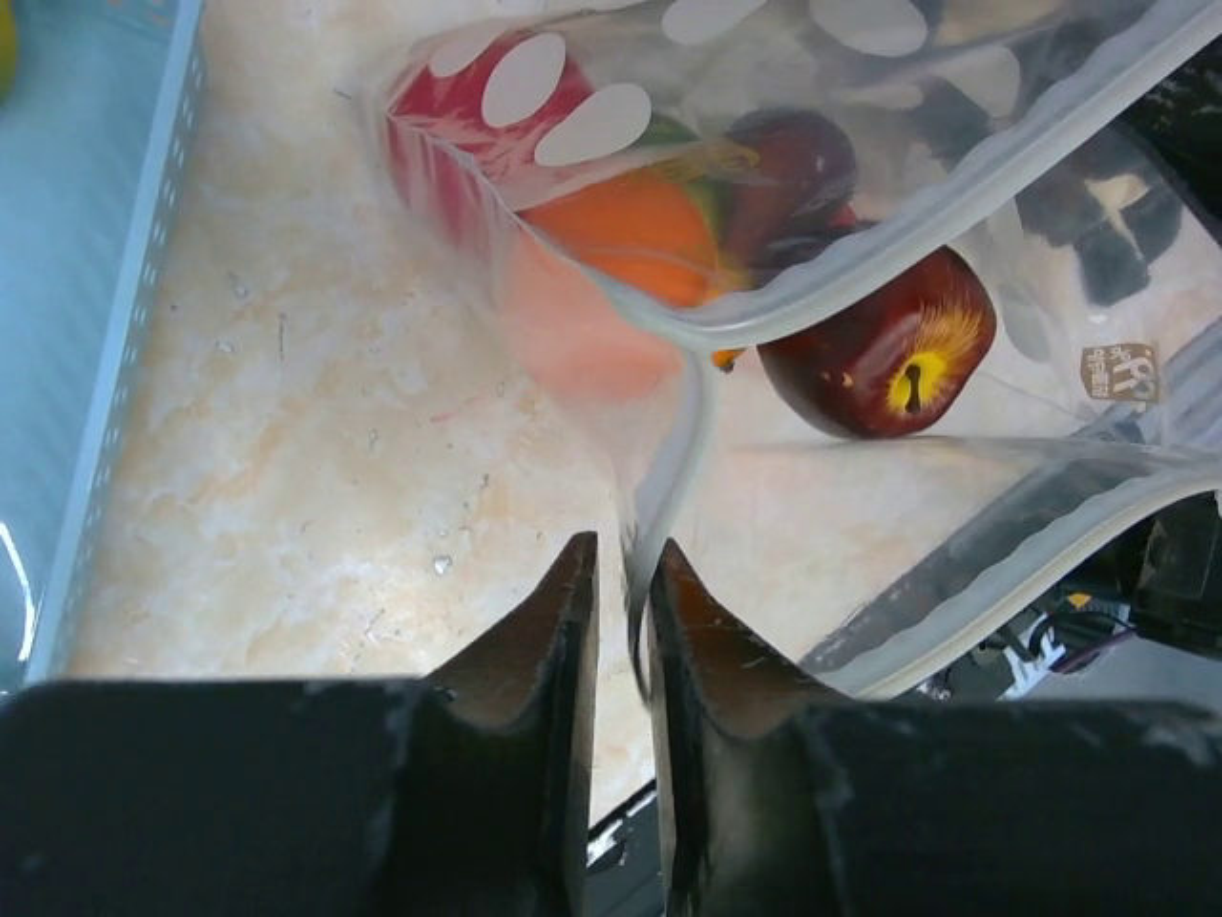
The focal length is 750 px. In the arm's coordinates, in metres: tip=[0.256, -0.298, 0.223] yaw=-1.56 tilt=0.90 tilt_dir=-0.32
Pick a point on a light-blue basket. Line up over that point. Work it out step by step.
Light-blue basket: at (100, 109)
Where the gripper would land: (462, 486)
Gap right in the image ≈ -0.134 m
Gap up in the image ≈ 0.145 m
Image right, in the arm's axes = (cos(yaw), sin(yaw)) = (cos(-1.56), sin(-1.56)) = (0.011, -1.000)
Image up, in the arm's axes = (-sin(yaw), cos(yaw)) = (1.000, 0.011)
Move = gap right * image right + gap up * image up = -0.134 * (0.011, -1.000) + 0.145 * (1.000, 0.011) = (0.144, 0.136) m
Target = tip + move = (0.256, -0.298) + (0.144, 0.136) = (0.400, -0.162) m
Distance to move = sqrt(0.144^2 + 0.136^2) = 0.198 m
Lined up already (within 0.02 m)? 0.198 >= 0.02, so no
